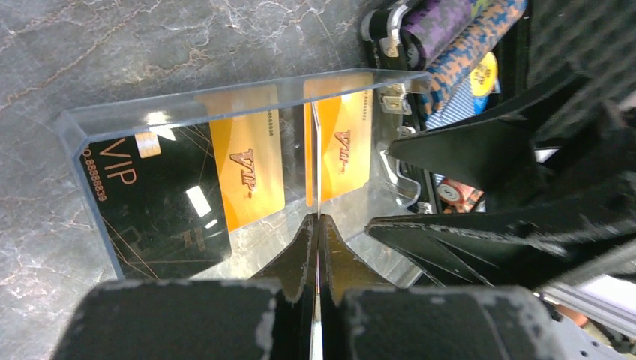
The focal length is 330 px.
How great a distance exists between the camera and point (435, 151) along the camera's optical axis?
22.8cm

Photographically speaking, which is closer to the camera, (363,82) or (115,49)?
(115,49)

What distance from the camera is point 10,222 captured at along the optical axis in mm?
137

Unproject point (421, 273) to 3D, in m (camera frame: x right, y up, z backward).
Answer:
(0.139, -0.131, -0.463)

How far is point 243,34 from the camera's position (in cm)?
18.2

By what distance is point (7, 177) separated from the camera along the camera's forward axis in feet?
0.433

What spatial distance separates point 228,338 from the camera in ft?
0.099

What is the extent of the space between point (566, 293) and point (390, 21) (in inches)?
29.29

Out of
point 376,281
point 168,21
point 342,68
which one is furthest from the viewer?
point 342,68

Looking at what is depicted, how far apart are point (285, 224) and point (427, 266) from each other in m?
0.110

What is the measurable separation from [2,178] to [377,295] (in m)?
0.168

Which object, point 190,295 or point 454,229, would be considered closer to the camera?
point 190,295

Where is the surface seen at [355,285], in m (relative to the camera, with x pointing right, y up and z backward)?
(0.007, -0.023, -0.073)

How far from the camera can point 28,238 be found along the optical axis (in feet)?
0.469

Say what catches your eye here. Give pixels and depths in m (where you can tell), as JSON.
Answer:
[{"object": "clear tray", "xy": [75, 128]}, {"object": "black card", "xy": [151, 210], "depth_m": 0.146}]

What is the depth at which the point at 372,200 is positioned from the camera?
32.0cm

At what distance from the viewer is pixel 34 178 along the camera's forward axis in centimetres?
13.8

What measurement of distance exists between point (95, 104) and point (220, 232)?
0.084 m
